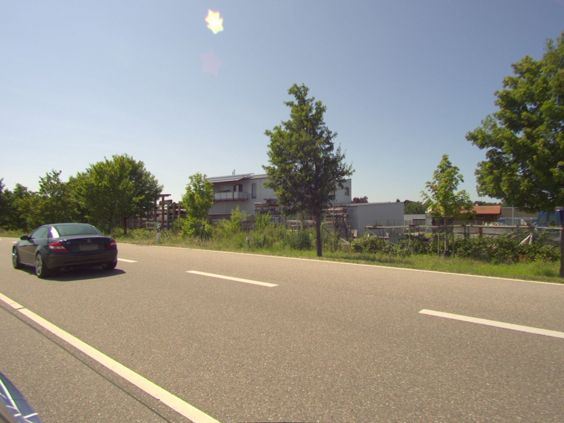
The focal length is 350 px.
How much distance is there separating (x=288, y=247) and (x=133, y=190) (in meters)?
14.8

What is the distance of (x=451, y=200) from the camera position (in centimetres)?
1872

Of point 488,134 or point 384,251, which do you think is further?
point 384,251

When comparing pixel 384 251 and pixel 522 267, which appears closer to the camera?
pixel 522 267

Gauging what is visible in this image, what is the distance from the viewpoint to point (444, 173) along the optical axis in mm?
18608

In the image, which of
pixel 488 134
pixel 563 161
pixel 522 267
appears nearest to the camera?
pixel 563 161

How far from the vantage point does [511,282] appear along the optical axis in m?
7.25

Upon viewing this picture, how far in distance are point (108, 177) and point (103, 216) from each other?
316 cm

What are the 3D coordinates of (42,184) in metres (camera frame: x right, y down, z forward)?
(-24.02, -2.58, 35.12)

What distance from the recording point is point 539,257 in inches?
672

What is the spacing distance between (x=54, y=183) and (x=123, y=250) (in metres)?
34.3

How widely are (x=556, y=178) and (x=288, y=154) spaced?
34.9ft

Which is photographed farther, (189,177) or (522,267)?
(189,177)

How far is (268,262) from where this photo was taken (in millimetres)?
11092

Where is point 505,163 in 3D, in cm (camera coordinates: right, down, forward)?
(723, -153, 1142)

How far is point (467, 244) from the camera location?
19317mm

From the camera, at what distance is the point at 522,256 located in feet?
57.5

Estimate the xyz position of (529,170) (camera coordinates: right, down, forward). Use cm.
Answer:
(760, -123, 1083)

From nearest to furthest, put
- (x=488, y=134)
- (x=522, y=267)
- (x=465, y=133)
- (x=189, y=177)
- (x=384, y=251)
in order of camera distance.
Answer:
(x=488, y=134) < (x=465, y=133) < (x=522, y=267) < (x=384, y=251) < (x=189, y=177)

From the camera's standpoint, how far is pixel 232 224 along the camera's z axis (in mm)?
32957

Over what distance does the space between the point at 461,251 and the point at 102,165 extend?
30.8m

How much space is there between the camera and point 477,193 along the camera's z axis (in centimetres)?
1363

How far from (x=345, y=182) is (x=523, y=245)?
375 inches
